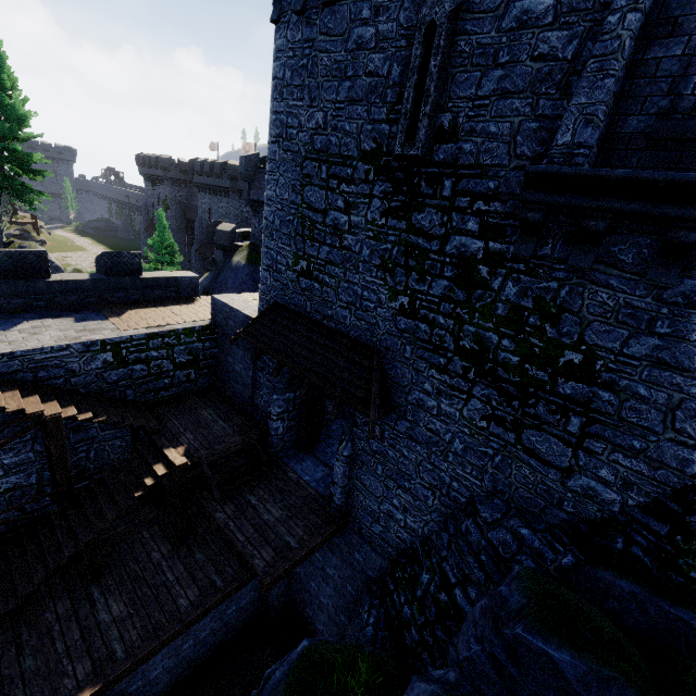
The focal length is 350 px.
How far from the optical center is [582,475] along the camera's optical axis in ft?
20.2

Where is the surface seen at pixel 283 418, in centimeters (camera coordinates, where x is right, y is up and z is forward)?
(-228, -247, 1227)

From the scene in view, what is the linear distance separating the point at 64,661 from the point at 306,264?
37.6ft

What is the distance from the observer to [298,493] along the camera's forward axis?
11.2 m

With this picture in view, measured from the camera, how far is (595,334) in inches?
223

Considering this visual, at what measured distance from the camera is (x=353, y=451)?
32.8 ft

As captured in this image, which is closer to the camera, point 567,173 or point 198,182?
point 567,173

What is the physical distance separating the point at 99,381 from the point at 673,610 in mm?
14598

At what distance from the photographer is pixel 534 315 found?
6203 mm

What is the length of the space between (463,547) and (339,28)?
11.8 metres

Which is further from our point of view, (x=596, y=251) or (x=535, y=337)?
(x=535, y=337)

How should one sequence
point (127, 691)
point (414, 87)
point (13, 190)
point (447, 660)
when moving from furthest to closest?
1. point (13, 190)
2. point (127, 691)
3. point (447, 660)
4. point (414, 87)

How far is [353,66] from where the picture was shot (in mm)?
7727

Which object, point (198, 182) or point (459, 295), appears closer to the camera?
point (459, 295)

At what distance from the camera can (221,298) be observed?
13477mm

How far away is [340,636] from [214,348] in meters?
11.2

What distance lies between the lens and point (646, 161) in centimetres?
516

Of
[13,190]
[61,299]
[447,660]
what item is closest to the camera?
[447,660]

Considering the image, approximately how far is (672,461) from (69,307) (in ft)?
57.2

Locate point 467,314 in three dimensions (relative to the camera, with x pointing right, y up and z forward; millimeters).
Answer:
(2405, 670, 7027)

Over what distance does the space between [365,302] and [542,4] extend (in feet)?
19.4

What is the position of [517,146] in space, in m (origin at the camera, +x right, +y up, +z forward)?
(2.87, 3.42, 5.91)

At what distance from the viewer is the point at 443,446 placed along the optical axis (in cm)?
797
